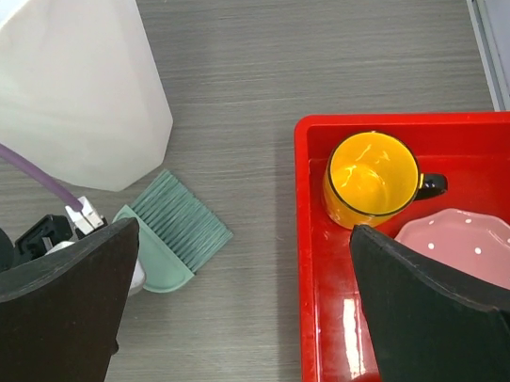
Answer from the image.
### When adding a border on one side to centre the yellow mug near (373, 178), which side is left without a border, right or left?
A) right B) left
B) left

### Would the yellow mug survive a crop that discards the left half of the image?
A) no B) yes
B) yes

